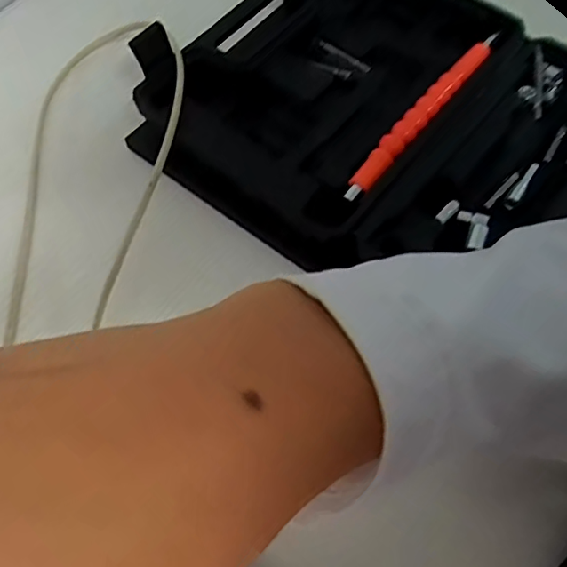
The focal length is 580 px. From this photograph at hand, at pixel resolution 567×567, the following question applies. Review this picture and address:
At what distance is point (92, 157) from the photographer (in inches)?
15.03

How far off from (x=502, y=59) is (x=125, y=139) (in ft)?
0.822

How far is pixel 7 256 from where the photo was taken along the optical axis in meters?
0.353

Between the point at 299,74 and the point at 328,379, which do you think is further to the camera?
the point at 299,74

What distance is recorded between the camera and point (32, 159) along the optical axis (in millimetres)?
388

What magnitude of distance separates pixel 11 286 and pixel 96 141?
11.2 cm

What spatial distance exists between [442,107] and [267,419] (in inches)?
11.64

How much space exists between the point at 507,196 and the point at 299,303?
256mm

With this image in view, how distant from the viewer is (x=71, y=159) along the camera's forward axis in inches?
15.05

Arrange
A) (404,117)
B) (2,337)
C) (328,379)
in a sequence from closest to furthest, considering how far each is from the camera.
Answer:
(328,379) < (2,337) < (404,117)

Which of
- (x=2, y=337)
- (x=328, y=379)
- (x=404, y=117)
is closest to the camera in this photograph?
(x=328, y=379)

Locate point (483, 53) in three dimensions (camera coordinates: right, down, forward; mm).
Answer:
(131, -150, 378)

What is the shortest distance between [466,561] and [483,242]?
6.38 inches

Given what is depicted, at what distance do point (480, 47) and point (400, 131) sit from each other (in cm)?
9.6

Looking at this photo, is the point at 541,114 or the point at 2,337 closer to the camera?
the point at 2,337

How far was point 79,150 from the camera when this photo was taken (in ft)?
1.261

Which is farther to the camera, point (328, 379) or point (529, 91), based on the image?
point (529, 91)

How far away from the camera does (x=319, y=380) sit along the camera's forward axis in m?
0.119

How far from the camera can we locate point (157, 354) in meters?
0.121

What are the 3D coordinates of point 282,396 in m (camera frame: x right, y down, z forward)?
(0.000, 0.023, 0.115)

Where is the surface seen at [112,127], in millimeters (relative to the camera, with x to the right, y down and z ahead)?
(-115, -105, 387)

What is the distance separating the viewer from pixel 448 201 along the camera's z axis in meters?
0.340

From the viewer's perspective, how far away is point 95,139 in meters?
0.387
